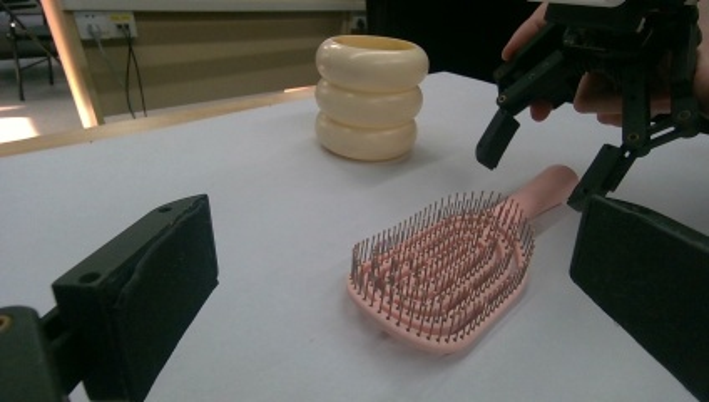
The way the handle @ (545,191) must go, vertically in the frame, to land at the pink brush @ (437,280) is down.
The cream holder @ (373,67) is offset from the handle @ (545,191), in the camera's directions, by 127mm to the left, 102mm up and 27mm forward.
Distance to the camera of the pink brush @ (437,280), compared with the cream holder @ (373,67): closer.
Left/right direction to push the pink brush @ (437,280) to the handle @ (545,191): right.
